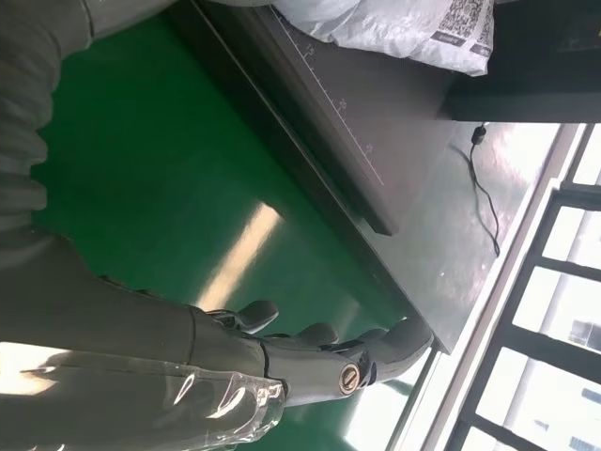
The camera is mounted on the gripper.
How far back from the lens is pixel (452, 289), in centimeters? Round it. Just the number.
49
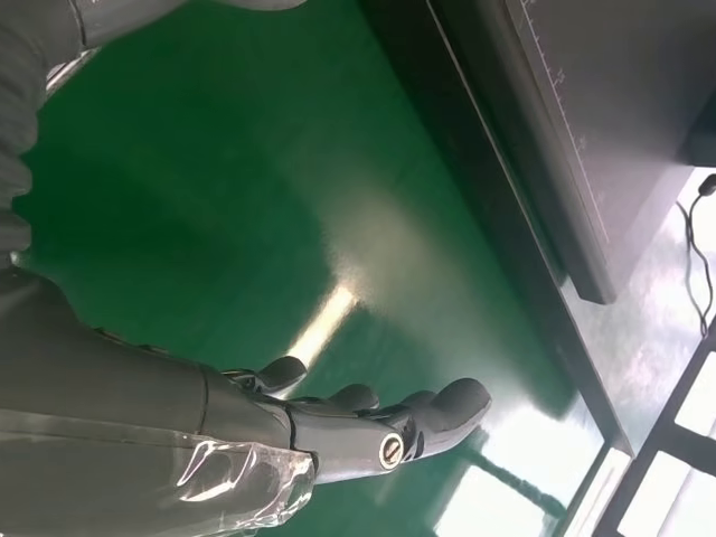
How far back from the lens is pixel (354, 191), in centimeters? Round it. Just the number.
29
